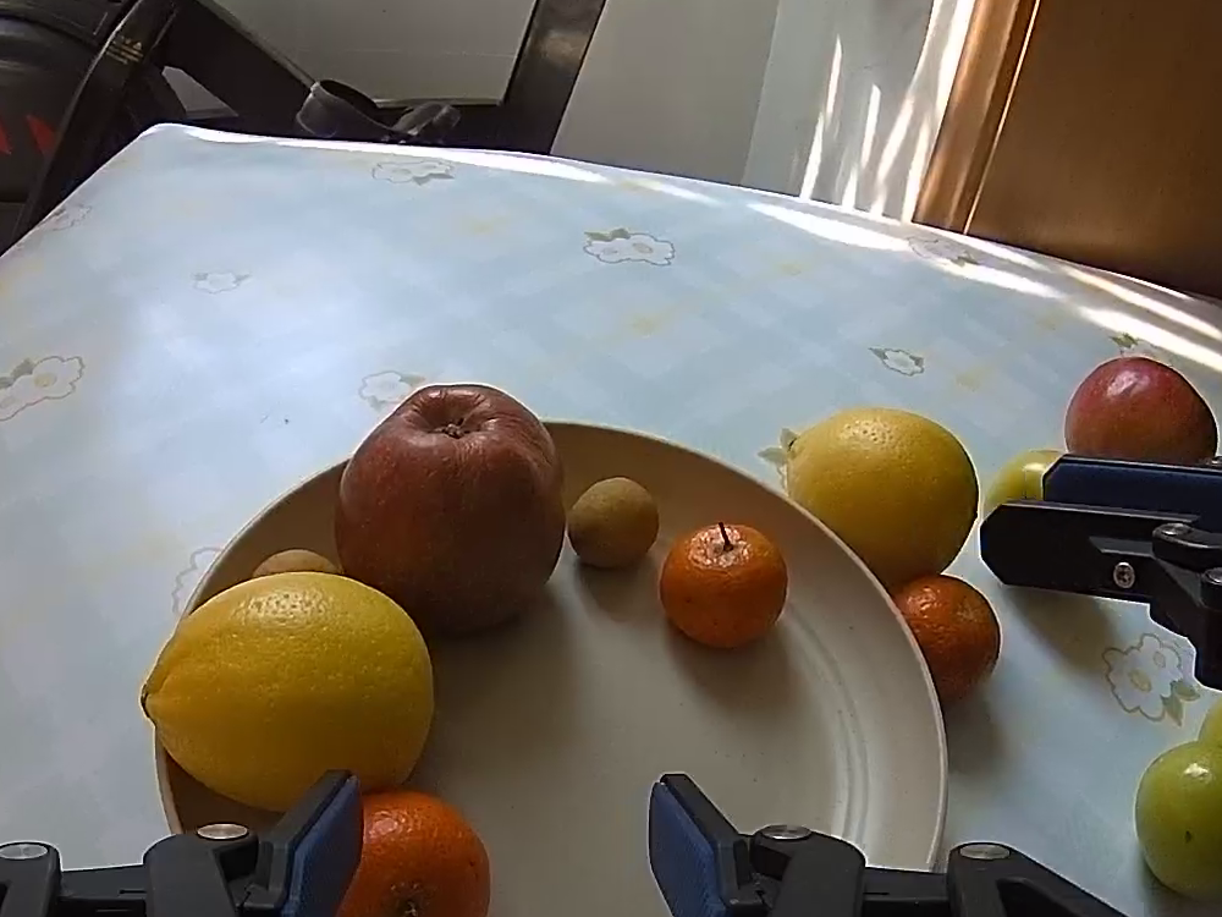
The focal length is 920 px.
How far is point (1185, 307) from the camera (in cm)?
48.6
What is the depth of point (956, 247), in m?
0.480
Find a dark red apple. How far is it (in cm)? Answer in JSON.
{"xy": [451, 525], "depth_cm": 22.2}
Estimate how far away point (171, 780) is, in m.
0.195
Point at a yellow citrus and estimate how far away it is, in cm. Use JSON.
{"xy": [881, 492], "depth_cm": 25.6}
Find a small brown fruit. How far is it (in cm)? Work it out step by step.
Pixel: (614, 521)
Opposite edges: (613, 478), (613, 570)
Span in the image = 570 - 478 = 92 px
Physical span ≈ 2.7 cm
Distance from the camera = focal length * physical span / span in the image = 920 * 2.7 / 92 = 27.0 cm
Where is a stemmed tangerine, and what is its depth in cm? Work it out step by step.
Pixel: (722, 587)
Opposite edges: (658, 586), (787, 586)
Span in the image = 787 - 658 = 129 px
Physical span ≈ 3.7 cm
Distance from the camera = focal length * physical span / span in the image = 920 * 3.7 / 129 = 26.4 cm
